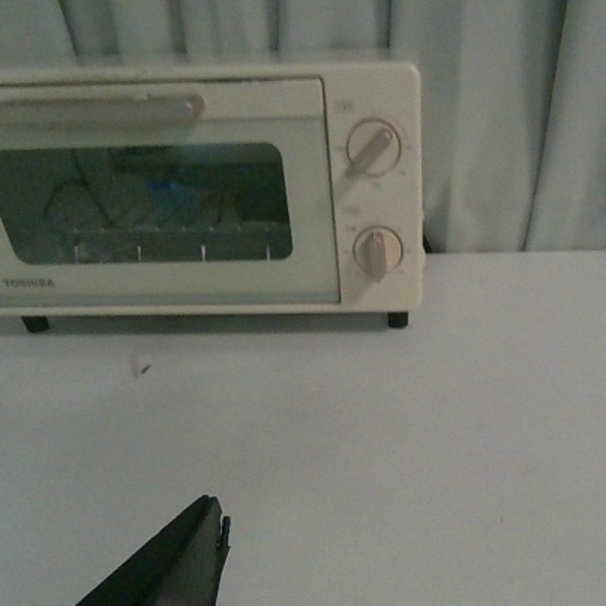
The distance from the gripper fingertips to the handle seen at (126, 111) is what, in centimetres?
~43.2 cm
